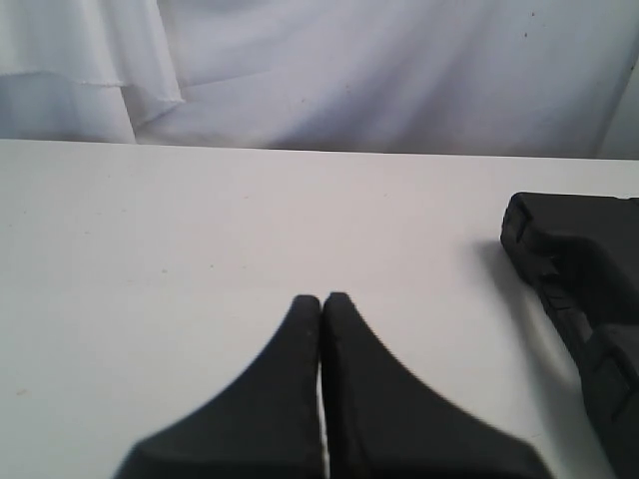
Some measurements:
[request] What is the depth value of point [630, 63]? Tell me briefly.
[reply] The depth is 810 mm.
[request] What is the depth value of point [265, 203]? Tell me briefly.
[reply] The depth is 563 mm.
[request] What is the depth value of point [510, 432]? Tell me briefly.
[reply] The depth is 314 mm.
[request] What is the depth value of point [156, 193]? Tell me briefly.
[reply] The depth is 581 mm.
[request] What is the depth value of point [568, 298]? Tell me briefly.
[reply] The depth is 373 mm.
